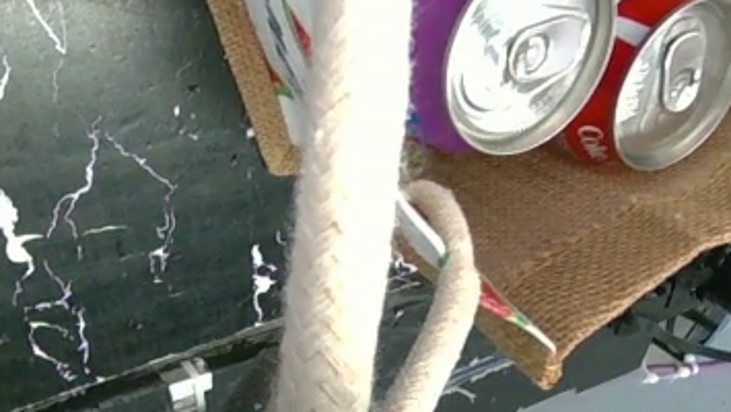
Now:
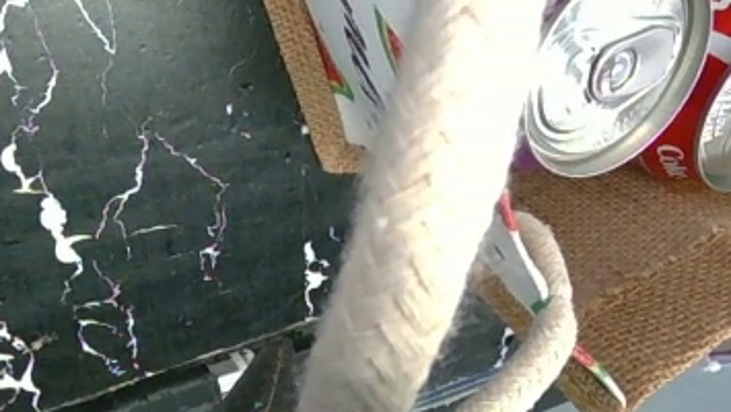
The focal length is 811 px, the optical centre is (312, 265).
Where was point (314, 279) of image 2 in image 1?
[262, 283]
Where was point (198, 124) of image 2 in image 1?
[147, 125]
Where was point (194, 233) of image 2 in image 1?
[144, 234]
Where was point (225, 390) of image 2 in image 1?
[179, 397]
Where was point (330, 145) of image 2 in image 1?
[275, 147]
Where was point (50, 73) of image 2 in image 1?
[2, 70]
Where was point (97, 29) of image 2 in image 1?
[49, 29]
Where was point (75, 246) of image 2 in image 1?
[26, 245]
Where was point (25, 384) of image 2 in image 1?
out of view
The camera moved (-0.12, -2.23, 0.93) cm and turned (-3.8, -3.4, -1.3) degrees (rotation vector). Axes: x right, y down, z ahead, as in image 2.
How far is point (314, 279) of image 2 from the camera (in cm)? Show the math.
Same point in image 1: (262, 283)
Lens distortion: small
Corrected for the turn = (262, 283) rotated by (3.8, 3.4, 1.3) degrees = (310, 229)
Shift in y = 229 - 279 = -50 px
Pixels from centre = 229 - 265 = -36 px
Depth = (focal length * move down - pixels from centre * move ahead) / shift = (811 * (-2.23) - (-36) * 0.93) / (-50) = (-1808.53 - (-33.48)) / (-50) = -1775.05 / (-50) = 35.5 cm
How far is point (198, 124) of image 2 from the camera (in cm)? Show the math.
Same point in image 1: (147, 125)
Lens distortion: small
Corrected for the turn = (147, 125) rotated by (3.8, 3.4, 1.3) degrees = (198, 67)
Shift in y = 67 - 124 = -57 px
Pixels from centre = 67 - 265 = -198 px
Depth = (focal length * move down - pixels from centre * move ahead) / shift = (811 * (-2.23) - (-198) * 0.93) / (-57) = (-1808.53 - (-184.14)) / (-57) = -1624.39 / (-57) = 28.5 cm
